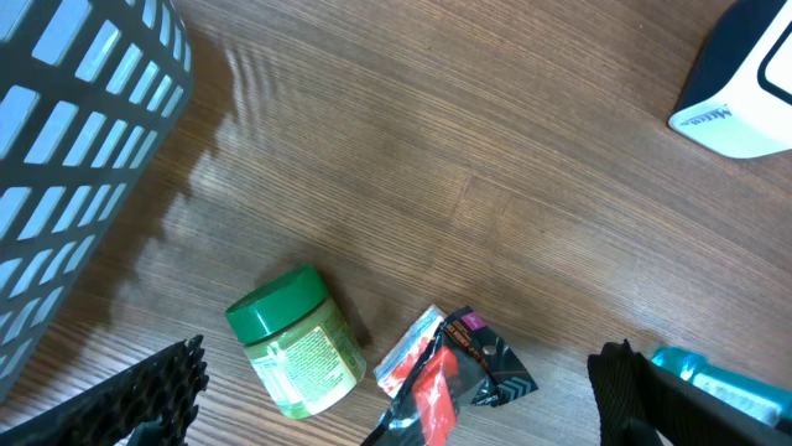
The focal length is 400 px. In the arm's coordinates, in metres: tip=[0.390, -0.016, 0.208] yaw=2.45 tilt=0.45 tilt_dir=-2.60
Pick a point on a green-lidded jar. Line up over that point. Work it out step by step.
Green-lidded jar: at (295, 336)
Going straight down, the gripper lands at: (351, 257)
Gap right in the picture ~ -0.037 m
Gap up in the picture ~ -0.040 m
Picture right, in the arm's axes = (cos(yaw), sin(yaw)) = (cos(2.45), sin(2.45)) = (-0.770, 0.638)
Picture up, in the arm's axes = (-sin(yaw), cos(yaw)) = (-0.638, -0.770)
Move = gap right * picture right + gap up * picture up = -0.037 * (-0.770, 0.638) + (-0.040) * (-0.638, -0.770) = (0.054, 0.007) m
Goal = tip + move = (0.390, -0.016) + (0.054, 0.007) = (0.444, -0.009) m
Distance to move = sqrt(0.054**2 + 0.007**2) = 0.054 m
Lined up before the move (within 0.02 m)? 0.054 >= 0.02, so no
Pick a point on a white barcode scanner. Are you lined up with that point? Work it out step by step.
White barcode scanner: at (733, 113)
Going straight down, the gripper lands at: (351, 257)
Gap right in the picture ~ 0.284 m
Gap up in the picture ~ 0.112 m
Picture right, in the arm's axes = (cos(yaw), sin(yaw)) = (cos(2.45), sin(2.45)) = (-0.770, 0.638)
Picture up, in the arm's axes = (-sin(yaw), cos(yaw)) = (-0.638, -0.770)
Move = gap right * picture right + gap up * picture up = 0.284 * (-0.770, 0.638) + 0.112 * (-0.638, -0.770) = (-0.290, 0.095) m
Goal = tip + move = (0.390, -0.016) + (-0.290, 0.095) = (0.100, 0.079) m
Distance to move = sqrt((-0.290)**2 + 0.095**2) = 0.305 m
Lined up (within 0.02 m)? 0.305 >= 0.02, so no
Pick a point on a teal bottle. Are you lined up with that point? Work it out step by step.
Teal bottle: at (727, 389)
Going straight down, the gripper lands at: (351, 257)
Gap right in the picture ~ 0.294 m
Gap up in the picture ~ -0.103 m
Picture right, in the arm's axes = (cos(yaw), sin(yaw)) = (cos(2.45), sin(2.45)) = (-0.770, 0.638)
Picture up, in the arm's axes = (-sin(yaw), cos(yaw)) = (-0.638, -0.770)
Move = gap right * picture right + gap up * picture up = 0.294 * (-0.770, 0.638) + (-0.103) * (-0.638, -0.770) = (-0.161, 0.267) m
Goal = tip + move = (0.390, -0.016) + (-0.161, 0.267) = (0.229, 0.251) m
Distance to move = sqrt((-0.161)**2 + 0.267**2) = 0.312 m
Lined up (within 0.02 m)? 0.312 >= 0.02, so no
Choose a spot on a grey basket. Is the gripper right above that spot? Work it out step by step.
Grey basket: at (97, 69)
Going straight down, the gripper lands at: (351, 257)
Gap right in the picture ~ -0.106 m
Gap up in the picture ~ 0.092 m
Picture right, in the arm's axes = (cos(yaw), sin(yaw)) = (cos(2.45), sin(2.45)) = (-0.770, 0.638)
Picture up, in the arm's axes = (-sin(yaw), cos(yaw)) = (-0.638, -0.770)
Move = gap right * picture right + gap up * picture up = -0.106 * (-0.770, 0.638) + 0.092 * (-0.638, -0.770) = (0.023, -0.138) m
Goal = tip + move = (0.390, -0.016) + (0.023, -0.138) = (0.413, -0.154) m
Distance to move = sqrt(0.023**2 + (-0.138)**2) = 0.140 m
Lined up (within 0.02 m)? 0.140 >= 0.02, so no
